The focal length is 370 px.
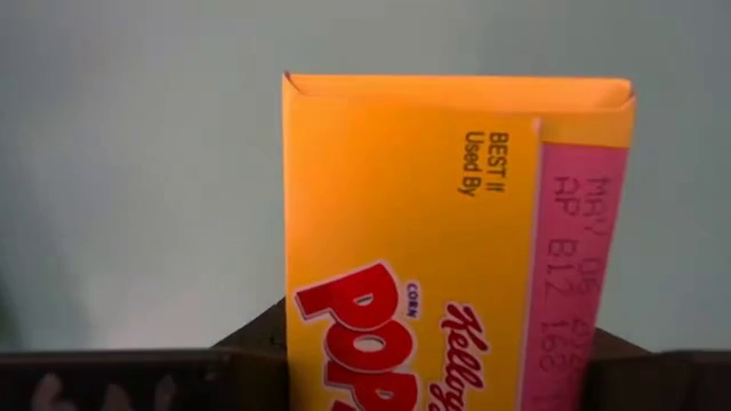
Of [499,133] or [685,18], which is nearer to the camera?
[499,133]

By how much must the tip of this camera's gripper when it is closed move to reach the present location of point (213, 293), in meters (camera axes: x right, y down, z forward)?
(-0.114, 0.037, 0.137)

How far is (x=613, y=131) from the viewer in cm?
4.9

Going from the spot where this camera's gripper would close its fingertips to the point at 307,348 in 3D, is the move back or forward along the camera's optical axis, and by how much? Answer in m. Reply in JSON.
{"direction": "back", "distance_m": 0.052}

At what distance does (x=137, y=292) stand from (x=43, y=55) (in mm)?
167

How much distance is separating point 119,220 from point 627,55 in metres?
0.318

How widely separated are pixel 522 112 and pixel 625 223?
7.55 inches

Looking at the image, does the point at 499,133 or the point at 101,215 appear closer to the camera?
the point at 499,133

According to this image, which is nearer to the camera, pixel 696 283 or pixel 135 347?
pixel 696 283

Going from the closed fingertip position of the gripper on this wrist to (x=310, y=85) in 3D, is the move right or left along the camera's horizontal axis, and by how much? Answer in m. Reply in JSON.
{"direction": "left", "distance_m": 0.019}

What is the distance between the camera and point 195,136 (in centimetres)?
23.0

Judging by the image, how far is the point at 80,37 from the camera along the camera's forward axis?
0.762ft

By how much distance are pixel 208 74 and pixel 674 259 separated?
28.6 cm

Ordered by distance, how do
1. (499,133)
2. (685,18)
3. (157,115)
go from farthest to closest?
(157,115), (685,18), (499,133)

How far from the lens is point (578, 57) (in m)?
0.188

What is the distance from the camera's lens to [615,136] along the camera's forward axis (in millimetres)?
50

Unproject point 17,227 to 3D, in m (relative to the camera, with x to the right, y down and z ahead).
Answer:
(-0.252, 0.013, 0.263)

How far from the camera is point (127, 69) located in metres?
0.230

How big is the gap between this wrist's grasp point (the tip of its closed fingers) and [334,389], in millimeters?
54

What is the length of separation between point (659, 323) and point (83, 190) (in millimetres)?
370

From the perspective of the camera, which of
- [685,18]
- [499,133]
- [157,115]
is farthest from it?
[157,115]

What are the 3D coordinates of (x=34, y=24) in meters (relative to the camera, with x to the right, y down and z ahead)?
(-0.215, -0.119, 0.236)

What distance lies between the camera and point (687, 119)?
7.28 inches

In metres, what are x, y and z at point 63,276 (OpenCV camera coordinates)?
(-0.220, 0.048, 0.264)

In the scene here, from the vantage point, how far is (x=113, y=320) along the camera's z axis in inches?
10.37

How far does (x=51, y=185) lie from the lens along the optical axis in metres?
0.253

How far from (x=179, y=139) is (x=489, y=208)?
0.230 m
